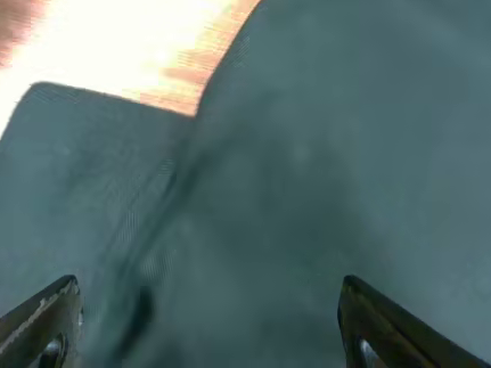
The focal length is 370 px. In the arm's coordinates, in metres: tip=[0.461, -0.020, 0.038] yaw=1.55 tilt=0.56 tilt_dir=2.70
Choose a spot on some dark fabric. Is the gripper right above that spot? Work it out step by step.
Dark fabric: at (361, 129)
Spot straight below the gripper: (177, 253)
Error right in the image ≈ 0.086 m
Error up in the image ≈ 0.054 m
Image right, in the arm's axes = (cos(yaw), sin(yaw)) = (cos(1.55), sin(1.55)) = (0.021, 1.000)
Image up, in the arm's axes = (-sin(yaw), cos(yaw)) = (-1.000, 0.021)
Move = error right × image right + error up × image up = 0.086 × (0.021, 1.000) + 0.054 × (-1.000, 0.021) = (-0.052, 0.087) m
Goal = tip + move = (0.461, -0.020) + (-0.052, 0.087) = (0.409, 0.067) m
Distance to move = √((-0.052)² + 0.087²) = 0.101 m
Lined up (within 0.02 m)? 0.101 ≥ 0.02, so no
